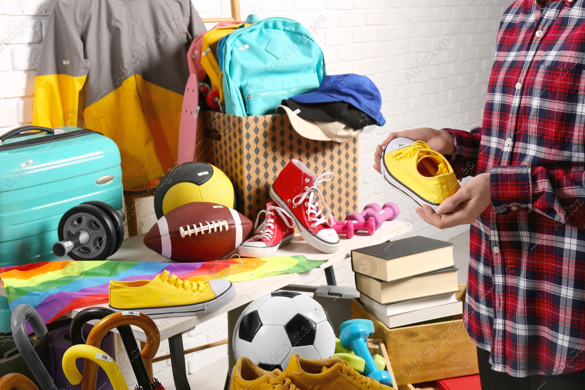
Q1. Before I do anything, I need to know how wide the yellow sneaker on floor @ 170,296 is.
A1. I'd say 9.6 centimeters.

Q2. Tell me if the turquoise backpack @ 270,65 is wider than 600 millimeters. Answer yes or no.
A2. no

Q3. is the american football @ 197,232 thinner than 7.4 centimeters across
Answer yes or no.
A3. no

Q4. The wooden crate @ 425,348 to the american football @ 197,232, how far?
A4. Looks like 66.1 centimeters.

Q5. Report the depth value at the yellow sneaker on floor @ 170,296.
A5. It's 129.1 centimeters away.

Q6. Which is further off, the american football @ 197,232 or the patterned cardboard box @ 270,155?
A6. The patterned cardboard box is the more distant one.

